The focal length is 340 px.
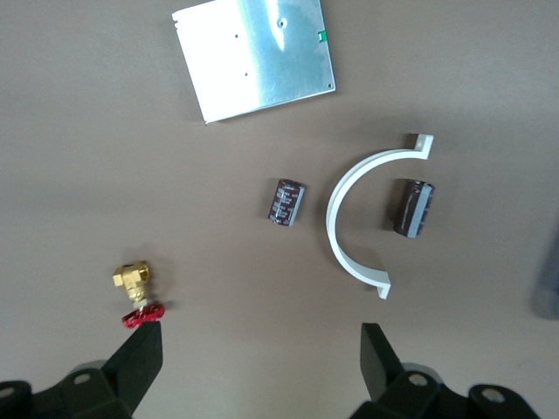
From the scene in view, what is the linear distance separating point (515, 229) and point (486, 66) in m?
0.20

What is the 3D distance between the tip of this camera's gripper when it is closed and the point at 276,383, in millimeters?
376

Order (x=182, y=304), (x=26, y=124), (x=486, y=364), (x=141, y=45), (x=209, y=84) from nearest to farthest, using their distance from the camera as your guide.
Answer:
1. (x=209, y=84)
2. (x=141, y=45)
3. (x=26, y=124)
4. (x=182, y=304)
5. (x=486, y=364)

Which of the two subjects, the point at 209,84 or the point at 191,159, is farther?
the point at 191,159

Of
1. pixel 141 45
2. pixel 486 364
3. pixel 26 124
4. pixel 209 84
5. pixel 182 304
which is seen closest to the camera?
pixel 209 84

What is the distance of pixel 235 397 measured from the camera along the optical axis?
50.0 cm

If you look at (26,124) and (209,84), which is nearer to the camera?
(209,84)

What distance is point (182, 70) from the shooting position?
34.9 cm

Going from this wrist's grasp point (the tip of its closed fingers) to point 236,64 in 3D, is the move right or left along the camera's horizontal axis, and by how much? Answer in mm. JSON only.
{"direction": "left", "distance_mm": 32}

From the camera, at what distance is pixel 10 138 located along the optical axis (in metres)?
0.37

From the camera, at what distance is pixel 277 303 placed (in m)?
0.45

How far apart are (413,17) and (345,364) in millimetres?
438

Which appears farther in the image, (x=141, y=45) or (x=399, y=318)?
(x=399, y=318)

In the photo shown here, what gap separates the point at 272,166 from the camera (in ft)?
1.26

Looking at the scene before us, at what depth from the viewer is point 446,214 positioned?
405mm

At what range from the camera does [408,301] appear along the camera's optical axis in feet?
1.46

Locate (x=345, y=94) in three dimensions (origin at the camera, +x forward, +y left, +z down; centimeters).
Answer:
(35.8, -6.7, -12.6)

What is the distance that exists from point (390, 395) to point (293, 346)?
15.61 inches

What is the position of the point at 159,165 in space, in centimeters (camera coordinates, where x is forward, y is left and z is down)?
(38.2, 13.9, -5.4)

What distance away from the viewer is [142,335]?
0.13 m

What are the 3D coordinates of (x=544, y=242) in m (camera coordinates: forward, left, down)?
(0.417, -0.326, 0.036)

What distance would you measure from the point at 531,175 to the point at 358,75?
23.4cm

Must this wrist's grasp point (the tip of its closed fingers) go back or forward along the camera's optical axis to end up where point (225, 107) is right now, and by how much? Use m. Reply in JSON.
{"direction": "forward", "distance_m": 0.160}

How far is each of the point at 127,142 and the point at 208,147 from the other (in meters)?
0.09

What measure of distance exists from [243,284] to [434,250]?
24.4cm

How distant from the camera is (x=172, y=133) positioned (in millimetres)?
370

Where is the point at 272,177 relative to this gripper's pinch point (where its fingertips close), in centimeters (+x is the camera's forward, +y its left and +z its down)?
(22.4, 0.1, -10.3)
